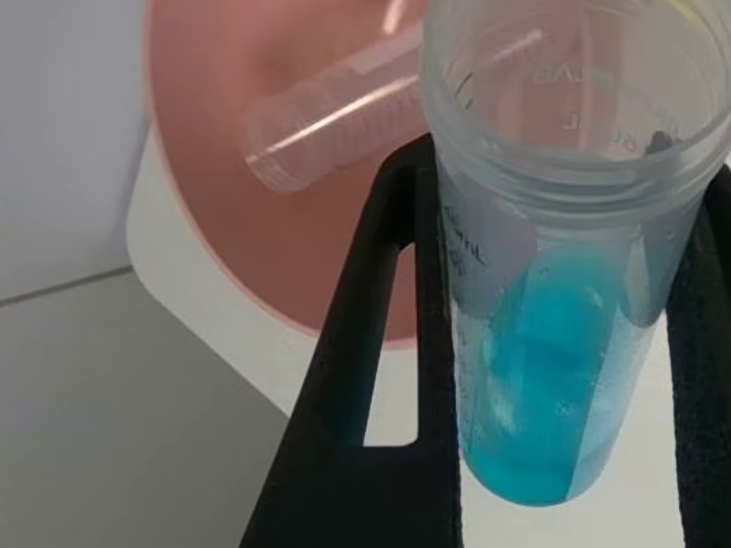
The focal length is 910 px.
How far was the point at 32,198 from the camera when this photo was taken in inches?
14.93

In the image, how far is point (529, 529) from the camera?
13.38 inches

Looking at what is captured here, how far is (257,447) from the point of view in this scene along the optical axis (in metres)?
0.701

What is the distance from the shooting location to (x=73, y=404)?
48.5 cm

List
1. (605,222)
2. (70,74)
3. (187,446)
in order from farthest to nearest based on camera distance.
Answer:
(187,446) > (70,74) > (605,222)

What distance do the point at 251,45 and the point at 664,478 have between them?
0.199 m

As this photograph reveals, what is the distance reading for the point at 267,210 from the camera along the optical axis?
29.6 centimetres

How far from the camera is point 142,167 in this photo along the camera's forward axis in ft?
1.363

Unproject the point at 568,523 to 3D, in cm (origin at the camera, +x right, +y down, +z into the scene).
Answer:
(7.4, 9.0, 32.9)

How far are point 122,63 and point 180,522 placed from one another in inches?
15.61

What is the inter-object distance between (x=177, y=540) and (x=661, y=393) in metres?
0.480

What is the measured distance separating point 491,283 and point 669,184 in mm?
26

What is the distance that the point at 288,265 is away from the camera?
286mm

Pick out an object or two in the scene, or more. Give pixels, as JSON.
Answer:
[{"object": "empty clear tube", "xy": [327, 115]}, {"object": "blue tube", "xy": [538, 376]}]

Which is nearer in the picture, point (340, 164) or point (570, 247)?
point (570, 247)

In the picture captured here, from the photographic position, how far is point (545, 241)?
0.333ft

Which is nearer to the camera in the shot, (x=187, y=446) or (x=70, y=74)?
(x=70, y=74)

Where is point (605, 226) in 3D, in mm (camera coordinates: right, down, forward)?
(27, -5, 98)
